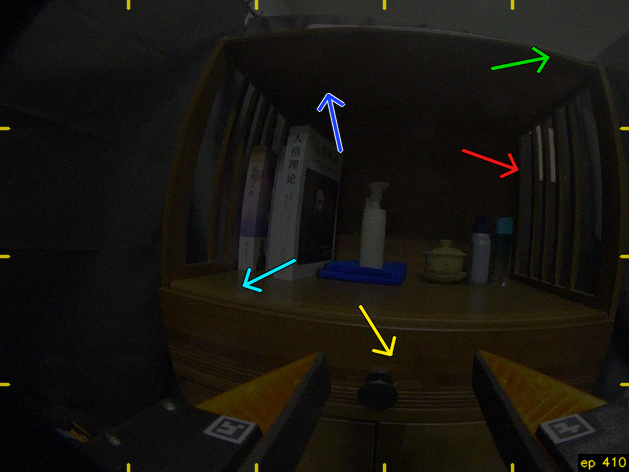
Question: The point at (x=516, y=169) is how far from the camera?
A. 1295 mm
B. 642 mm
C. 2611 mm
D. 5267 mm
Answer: B

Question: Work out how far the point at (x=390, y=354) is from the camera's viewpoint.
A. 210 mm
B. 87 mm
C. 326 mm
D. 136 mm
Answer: C

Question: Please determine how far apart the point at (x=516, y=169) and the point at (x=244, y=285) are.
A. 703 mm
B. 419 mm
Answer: A

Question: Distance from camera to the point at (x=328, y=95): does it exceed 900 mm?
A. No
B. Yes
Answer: A

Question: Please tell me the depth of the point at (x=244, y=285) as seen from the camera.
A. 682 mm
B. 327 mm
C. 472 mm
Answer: C

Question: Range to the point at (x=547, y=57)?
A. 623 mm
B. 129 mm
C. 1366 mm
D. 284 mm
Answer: D

